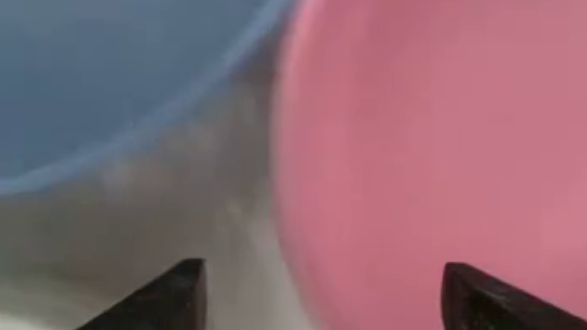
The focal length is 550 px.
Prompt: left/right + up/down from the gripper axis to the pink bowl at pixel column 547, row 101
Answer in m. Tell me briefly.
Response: It's 0.071 metres to the right and 0.023 metres up.

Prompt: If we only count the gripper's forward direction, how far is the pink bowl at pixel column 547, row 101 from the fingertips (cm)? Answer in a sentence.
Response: The axial distance from the jaws to the pink bowl at pixel column 547, row 101 is 6.7 centimetres.

